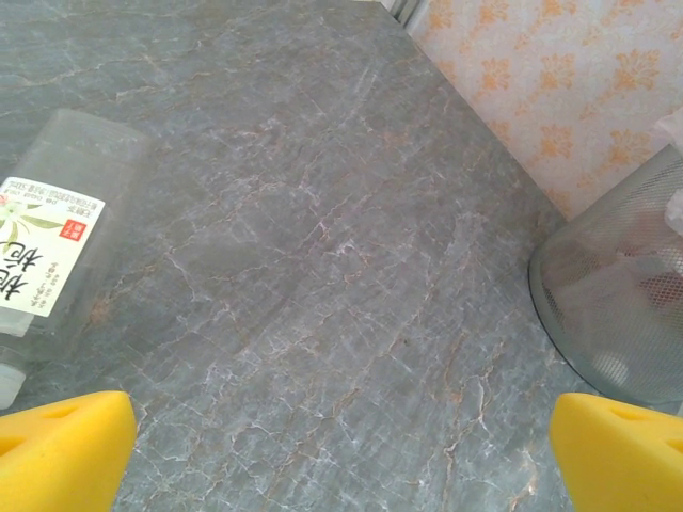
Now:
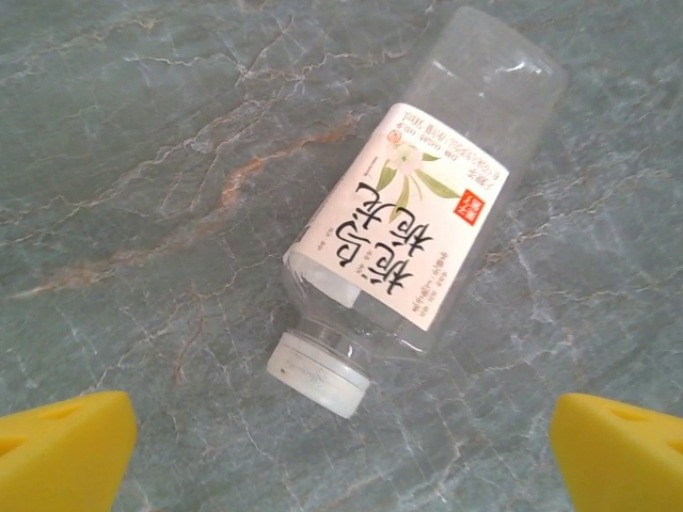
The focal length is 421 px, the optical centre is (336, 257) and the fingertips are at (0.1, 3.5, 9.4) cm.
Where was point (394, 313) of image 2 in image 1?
[15, 311]
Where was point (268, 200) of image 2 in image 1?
out of view
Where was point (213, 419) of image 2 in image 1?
out of view
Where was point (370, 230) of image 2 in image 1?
out of view
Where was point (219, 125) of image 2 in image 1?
out of view
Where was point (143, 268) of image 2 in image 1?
out of view
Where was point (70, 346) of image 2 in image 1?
out of view
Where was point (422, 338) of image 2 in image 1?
[46, 323]
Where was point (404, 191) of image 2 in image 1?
[14, 231]
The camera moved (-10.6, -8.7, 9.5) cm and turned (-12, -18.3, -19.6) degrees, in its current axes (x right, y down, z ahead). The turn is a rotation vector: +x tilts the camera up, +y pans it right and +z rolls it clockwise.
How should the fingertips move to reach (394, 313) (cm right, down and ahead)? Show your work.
Match in image 1: (15, 311)
Lens distortion: small
Corrected for the turn = (15, 311) rotated by (12, 18.3, 19.6) degrees = (200, 148)
Shift in x = 200 − 394 = -194 px
Pixels from centre = 200 − 336 = -136 px
Depth = (focal length × move right − pixels from centre × move ahead) ÷ shift = (421 × (-10.6) − (-136) × 9.5) ÷ (-194) = (-4462.6 − (-1292)) ÷ (-194) = -3170.6 ÷ (-194) = 16.3 cm
Right of the camera = (x − centre x) × depth ÷ focal length = (394 − 336) × 16.3 ÷ 421 = 2.2 cm
Down from the camera = (y − centre y) × depth ÷ focal length = (313 − 257) × 16.3 ÷ 421 = 2.2 cm
From the fingertips = (right, down, depth) − fingertips = (2.2, 2.2, 16.3) − (0.1, 3.5, 9.4) = (2.1, -1.3, 6.9) cm
If I closed now, would that point be between the fingertips? no
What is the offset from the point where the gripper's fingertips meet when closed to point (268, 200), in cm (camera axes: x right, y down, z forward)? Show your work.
Match in image 1: out of view, so can't triangulate
Estimated depth ≈ 20.6 cm
Right of the camera = (x − centre x) × depth ÷ focal length = (268 − 336) × 20.6 ÷ 421 = -3.3 cm
Down from the camera = (y − centre y) × depth ÷ focal length = (200 − 257) × 20.6 ÷ 421 = -2.8 cm
From the fingertips = (right, down, depth) − fingertips = (-3.3, -2.8, 20.6) − (0.1, 3.5, 9.4) = (-3.4, -6.3, 11.2) cm
If I closed now, would that point be between the fingertips? no
